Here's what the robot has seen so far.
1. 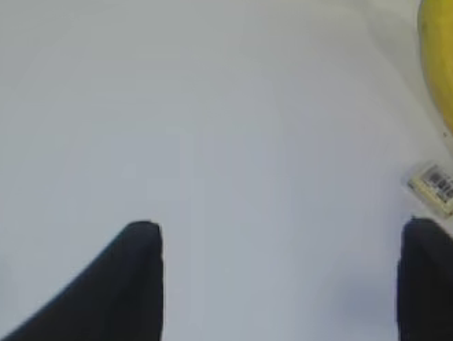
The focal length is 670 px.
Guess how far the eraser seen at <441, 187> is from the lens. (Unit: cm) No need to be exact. About 42 centimetres
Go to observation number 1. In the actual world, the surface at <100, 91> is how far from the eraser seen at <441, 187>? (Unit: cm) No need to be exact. About 24 centimetres
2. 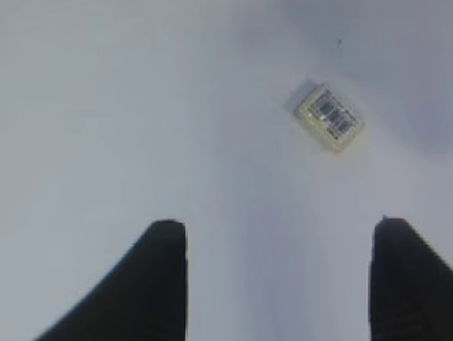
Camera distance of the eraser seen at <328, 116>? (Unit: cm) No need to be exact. About 34 centimetres
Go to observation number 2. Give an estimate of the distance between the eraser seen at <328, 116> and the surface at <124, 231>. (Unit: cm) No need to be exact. About 12 centimetres
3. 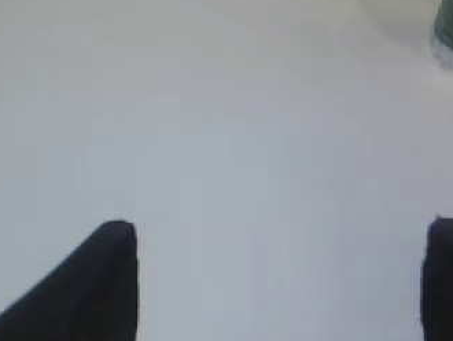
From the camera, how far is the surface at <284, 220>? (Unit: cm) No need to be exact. About 49 centimetres
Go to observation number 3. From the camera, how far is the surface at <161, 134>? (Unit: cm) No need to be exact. About 53 centimetres
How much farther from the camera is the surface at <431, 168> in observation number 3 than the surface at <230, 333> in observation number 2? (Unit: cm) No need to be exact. 15 centimetres
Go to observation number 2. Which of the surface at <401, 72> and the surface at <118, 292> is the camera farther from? The surface at <401, 72>
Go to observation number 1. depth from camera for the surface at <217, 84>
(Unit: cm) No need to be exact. About 47 centimetres
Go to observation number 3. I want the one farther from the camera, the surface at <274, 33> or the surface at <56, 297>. The surface at <274, 33>
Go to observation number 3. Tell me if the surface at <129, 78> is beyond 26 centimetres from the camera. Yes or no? Yes
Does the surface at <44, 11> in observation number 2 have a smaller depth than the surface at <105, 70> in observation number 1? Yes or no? Yes
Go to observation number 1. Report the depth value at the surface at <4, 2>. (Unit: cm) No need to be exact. About 51 centimetres
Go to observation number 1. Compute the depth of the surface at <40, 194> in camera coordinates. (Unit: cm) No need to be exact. About 44 centimetres
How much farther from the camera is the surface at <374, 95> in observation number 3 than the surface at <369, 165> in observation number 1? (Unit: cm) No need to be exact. 9 centimetres
